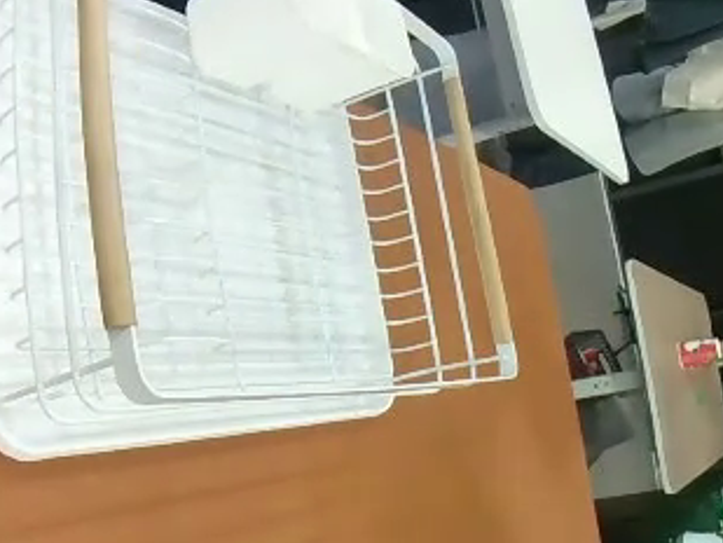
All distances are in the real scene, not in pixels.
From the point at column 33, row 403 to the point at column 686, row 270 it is 4.90 metres.
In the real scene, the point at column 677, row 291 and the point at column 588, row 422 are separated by 0.56 metres, point to point.
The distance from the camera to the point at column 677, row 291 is 2.46 metres.
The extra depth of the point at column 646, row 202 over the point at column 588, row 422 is 2.29 metres.
